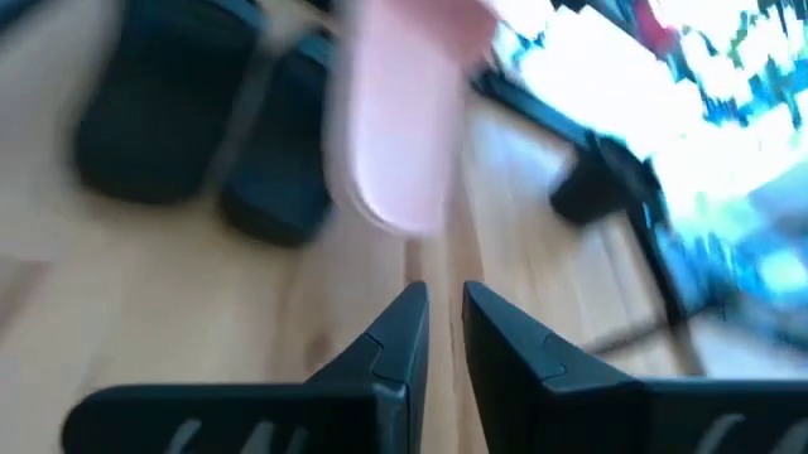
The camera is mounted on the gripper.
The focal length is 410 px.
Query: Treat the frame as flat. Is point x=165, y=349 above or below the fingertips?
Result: below
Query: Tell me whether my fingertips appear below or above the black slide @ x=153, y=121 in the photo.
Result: below
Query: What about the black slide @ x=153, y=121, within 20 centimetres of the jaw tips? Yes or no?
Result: no
